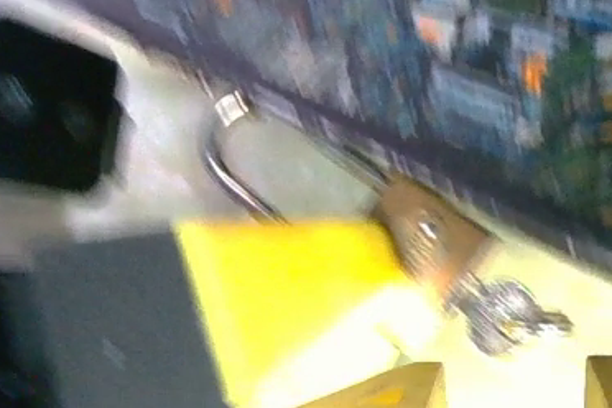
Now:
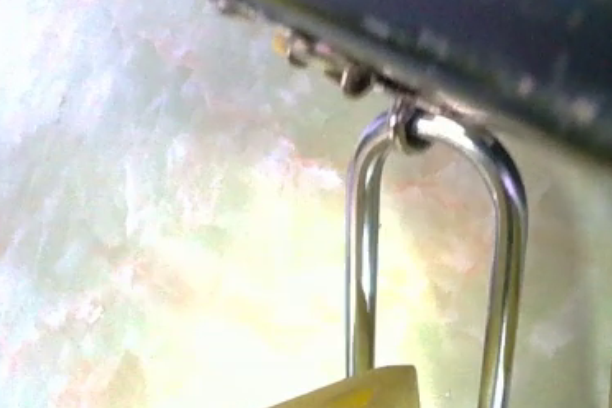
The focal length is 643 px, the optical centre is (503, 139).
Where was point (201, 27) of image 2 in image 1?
hidden
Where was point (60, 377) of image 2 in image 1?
hidden
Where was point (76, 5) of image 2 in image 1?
hidden
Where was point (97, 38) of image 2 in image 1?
hidden
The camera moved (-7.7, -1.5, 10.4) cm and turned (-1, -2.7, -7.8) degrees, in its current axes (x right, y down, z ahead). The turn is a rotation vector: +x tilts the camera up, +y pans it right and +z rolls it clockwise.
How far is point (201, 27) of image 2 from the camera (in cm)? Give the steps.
Same point in image 1: hidden, so can't triangulate
Estimated depth ≈ 23.8 cm
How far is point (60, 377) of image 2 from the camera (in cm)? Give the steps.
Same point in image 1: hidden, so can't triangulate
Estimated depth ≈ 23.1 cm
